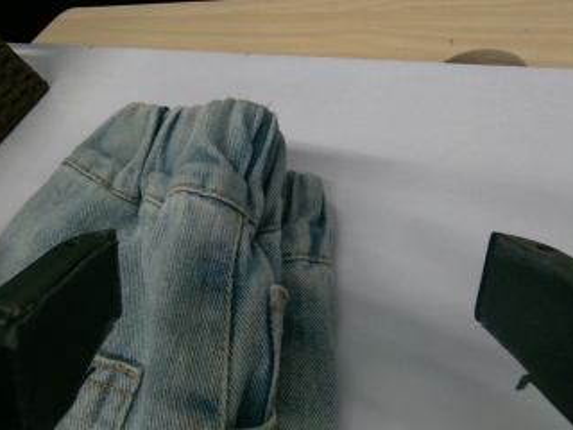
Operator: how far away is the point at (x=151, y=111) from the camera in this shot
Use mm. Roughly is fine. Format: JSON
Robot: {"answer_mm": 170}
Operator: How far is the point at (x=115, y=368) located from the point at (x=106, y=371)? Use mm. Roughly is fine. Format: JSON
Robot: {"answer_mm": 3}
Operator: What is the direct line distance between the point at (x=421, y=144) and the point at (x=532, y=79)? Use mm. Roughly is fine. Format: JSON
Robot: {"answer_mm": 59}
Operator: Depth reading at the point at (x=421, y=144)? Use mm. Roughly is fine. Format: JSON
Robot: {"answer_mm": 191}
